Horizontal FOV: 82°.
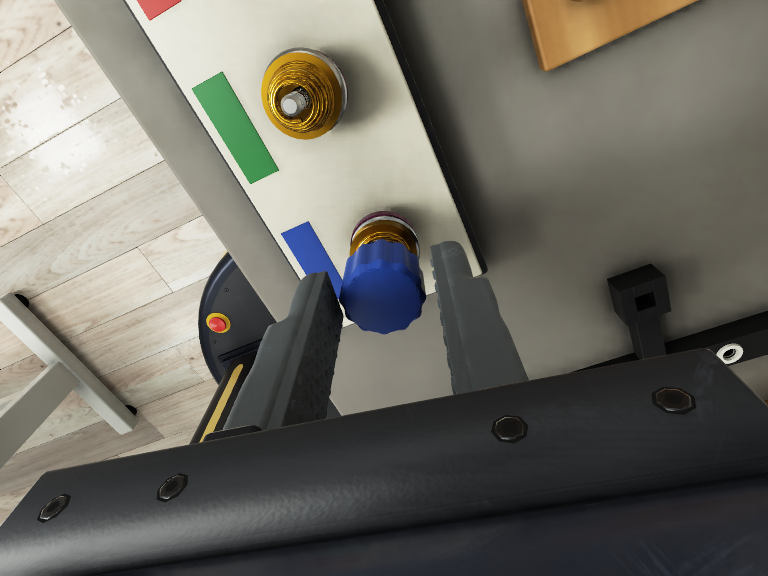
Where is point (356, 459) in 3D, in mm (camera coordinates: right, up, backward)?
(-4, -24, -62)

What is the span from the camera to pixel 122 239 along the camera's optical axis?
1.071 meters

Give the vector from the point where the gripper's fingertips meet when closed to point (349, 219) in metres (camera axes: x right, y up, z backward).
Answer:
(-0.015, 0.027, -0.034)

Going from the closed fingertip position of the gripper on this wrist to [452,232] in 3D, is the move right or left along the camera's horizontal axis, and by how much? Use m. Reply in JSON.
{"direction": "right", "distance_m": 0.030}

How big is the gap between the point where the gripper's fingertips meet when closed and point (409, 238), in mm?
25

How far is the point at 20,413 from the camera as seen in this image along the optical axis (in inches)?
41.09

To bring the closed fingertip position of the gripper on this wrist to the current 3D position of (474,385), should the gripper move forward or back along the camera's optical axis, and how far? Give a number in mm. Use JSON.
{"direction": "back", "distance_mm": 71}

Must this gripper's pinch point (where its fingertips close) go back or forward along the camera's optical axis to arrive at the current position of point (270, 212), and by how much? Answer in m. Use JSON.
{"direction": "forward", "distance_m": 0.033}

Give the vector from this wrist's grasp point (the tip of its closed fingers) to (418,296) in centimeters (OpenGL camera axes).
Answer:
(1.1, -0.5, 1.3)

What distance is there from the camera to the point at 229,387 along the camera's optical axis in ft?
2.650

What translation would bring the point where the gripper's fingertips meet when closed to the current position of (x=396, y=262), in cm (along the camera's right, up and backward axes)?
(0.4, 0.6, 1.6)

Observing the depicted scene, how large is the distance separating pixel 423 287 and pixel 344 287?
2.6 cm

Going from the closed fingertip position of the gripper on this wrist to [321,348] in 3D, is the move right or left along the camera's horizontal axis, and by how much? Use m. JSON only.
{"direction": "left", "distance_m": 0.018}

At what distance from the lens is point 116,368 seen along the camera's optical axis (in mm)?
1269

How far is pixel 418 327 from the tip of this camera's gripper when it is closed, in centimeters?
9.2

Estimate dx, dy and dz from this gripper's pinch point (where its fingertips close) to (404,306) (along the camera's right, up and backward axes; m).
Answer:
(0.006, -0.008, 0.011)

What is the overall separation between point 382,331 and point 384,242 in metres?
0.030

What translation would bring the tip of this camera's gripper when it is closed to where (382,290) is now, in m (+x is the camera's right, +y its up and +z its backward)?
(-0.001, -0.003, 0.014)

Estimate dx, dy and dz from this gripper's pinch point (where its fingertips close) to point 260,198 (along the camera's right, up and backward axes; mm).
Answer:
(-52, 36, -30)

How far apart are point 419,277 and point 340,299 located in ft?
0.089
